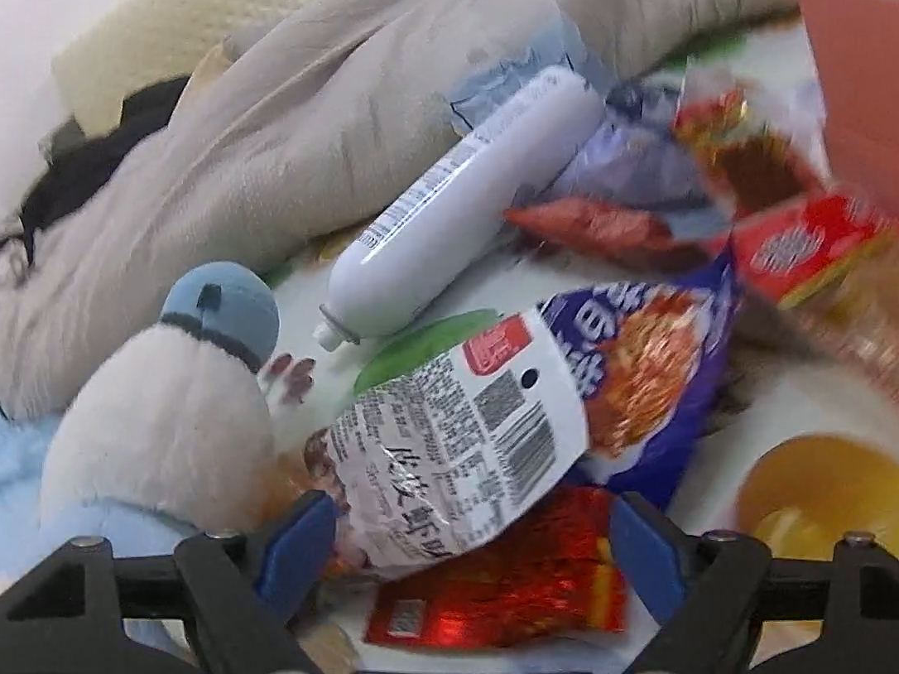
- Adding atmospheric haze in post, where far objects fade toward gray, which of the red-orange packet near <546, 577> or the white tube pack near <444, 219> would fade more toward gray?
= the white tube pack
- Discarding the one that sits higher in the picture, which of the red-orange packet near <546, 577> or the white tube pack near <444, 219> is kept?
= the red-orange packet
